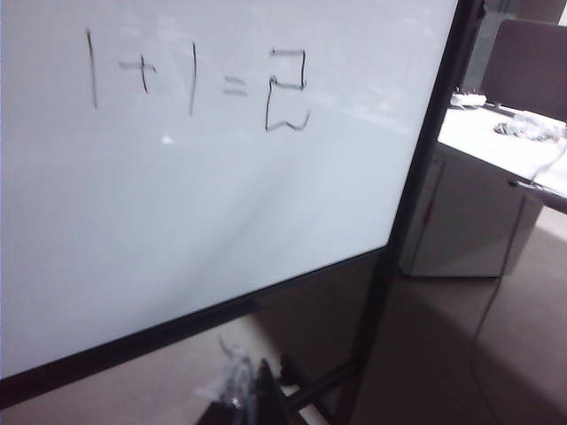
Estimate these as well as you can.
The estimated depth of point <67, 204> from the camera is 38.8 centimeters.
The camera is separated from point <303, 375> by 122.8 centimeters.
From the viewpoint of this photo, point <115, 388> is 123.0 centimeters away.
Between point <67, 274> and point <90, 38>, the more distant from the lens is point <67, 274>.
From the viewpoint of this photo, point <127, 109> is 38.4 centimeters away.
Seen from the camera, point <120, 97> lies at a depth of 37.6 centimeters.
